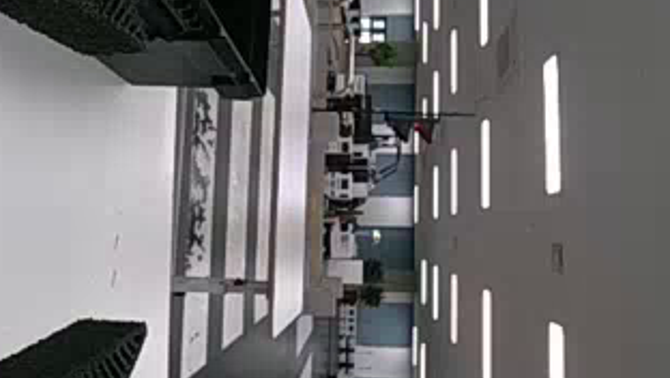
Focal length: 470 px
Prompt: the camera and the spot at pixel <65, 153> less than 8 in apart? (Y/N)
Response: N

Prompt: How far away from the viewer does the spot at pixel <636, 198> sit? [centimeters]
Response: approximately 301.4 cm

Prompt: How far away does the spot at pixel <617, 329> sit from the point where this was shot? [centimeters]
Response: approximately 320.0 cm

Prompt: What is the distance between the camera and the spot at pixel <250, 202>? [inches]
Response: approximately 156.8 in

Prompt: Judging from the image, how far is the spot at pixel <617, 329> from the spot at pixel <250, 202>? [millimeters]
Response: approximately 2880 mm

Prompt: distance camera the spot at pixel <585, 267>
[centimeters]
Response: approximately 368.4 cm

